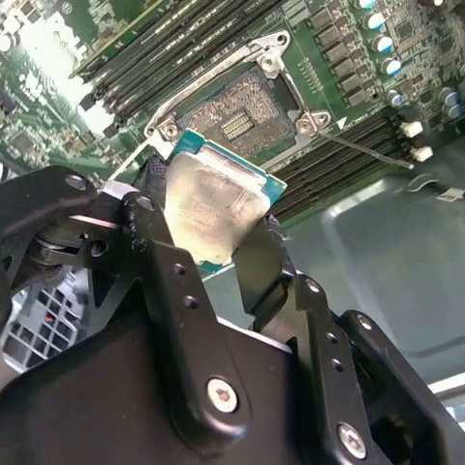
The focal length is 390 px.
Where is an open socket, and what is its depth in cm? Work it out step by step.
Location: (238, 110)
Edges: (209, 68), (252, 154)
Span in the image = √((252 − 209)² + (154 − 68)²) = 96 px
True span ≈ 6.0 cm
Distance = focal length × true span ÷ span in the image = 390 × 6.0 ÷ 96 = 24.4 cm
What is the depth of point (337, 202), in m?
0.276
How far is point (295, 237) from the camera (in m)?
0.279
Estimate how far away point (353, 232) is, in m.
0.253
